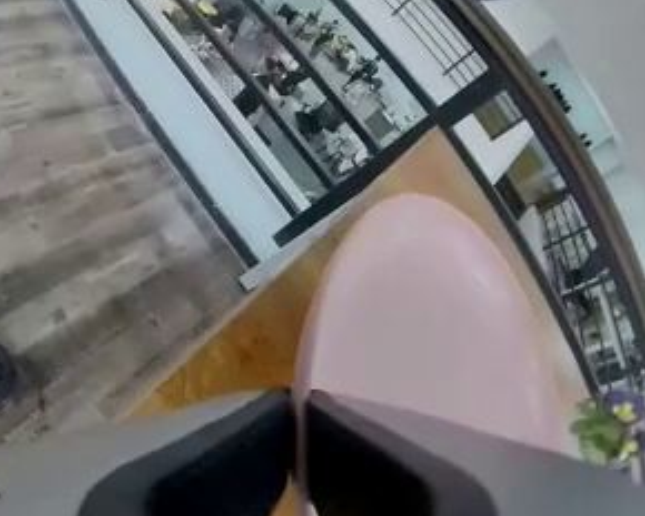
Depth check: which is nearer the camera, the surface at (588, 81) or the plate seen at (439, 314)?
plate seen at (439, 314)
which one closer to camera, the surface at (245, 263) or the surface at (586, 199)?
surface at (586, 199)
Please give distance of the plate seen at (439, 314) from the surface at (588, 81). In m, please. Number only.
6.236
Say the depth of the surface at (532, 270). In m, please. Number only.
0.770
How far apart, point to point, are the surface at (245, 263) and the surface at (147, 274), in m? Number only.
0.343
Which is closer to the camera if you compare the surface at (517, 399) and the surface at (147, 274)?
surface at (517, 399)
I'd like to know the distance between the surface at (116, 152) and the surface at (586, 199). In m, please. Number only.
1.305
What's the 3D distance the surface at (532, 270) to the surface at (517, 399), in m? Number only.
0.708
